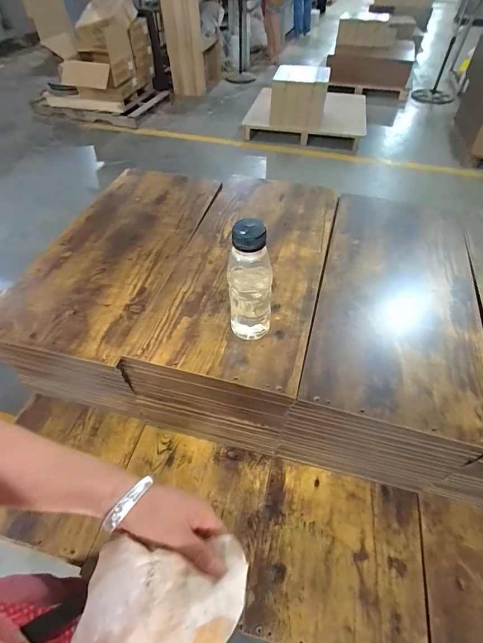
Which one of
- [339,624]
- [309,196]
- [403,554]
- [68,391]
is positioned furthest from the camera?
[309,196]

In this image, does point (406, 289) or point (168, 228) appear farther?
point (168, 228)

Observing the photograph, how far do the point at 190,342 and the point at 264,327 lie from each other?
0.396 ft

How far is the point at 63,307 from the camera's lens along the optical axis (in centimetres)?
58.1

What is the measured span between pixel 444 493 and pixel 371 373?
1.036ft

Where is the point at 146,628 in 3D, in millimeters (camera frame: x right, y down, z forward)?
(-65, 212, 219)

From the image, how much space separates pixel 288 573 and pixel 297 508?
0.322ft

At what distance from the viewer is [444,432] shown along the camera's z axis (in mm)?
431

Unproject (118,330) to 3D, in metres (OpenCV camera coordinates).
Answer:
(-0.207, 0.015, 0.548)

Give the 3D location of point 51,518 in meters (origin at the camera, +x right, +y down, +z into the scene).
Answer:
(-0.337, 0.350, 0.571)

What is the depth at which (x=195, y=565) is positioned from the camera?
0.277 meters

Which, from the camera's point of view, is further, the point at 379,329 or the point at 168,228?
the point at 168,228

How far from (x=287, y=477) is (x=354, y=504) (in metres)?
0.129

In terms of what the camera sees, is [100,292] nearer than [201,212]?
Yes

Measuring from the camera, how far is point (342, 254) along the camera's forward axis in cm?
66.8

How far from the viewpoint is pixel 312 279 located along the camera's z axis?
603mm

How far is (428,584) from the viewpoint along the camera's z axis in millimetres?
525

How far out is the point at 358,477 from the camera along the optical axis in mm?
614

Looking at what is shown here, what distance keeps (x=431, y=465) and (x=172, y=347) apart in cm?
45.6

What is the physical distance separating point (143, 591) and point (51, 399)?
0.619 m

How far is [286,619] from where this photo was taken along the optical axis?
1.601ft

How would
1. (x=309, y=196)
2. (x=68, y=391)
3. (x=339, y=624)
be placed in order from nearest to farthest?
1. (x=339, y=624)
2. (x=68, y=391)
3. (x=309, y=196)

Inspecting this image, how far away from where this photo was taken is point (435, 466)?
1.680 feet
